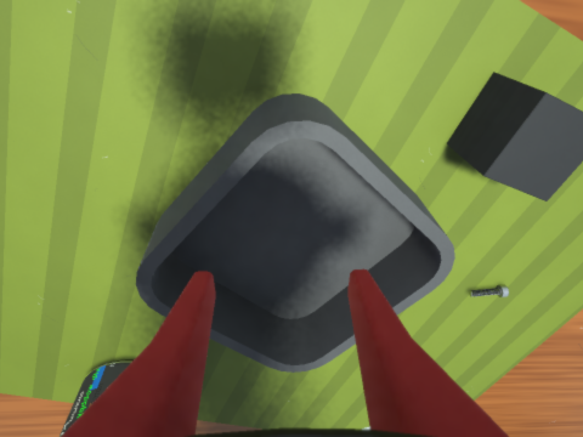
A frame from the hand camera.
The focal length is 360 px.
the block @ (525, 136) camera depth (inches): 5.2
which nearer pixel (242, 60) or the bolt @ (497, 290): pixel (242, 60)
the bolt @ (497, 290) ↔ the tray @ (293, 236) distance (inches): 5.3
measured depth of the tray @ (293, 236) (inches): 7.4
